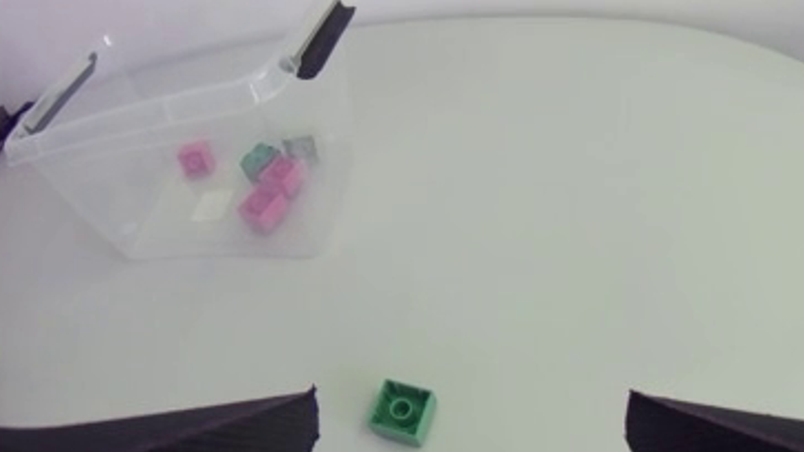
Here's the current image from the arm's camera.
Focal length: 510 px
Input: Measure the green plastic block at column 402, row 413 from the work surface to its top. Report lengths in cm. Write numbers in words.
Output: two centimetres
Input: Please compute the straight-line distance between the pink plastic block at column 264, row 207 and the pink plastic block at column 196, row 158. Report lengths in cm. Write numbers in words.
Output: seven centimetres
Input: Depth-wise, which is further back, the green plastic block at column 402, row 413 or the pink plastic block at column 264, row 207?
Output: the pink plastic block
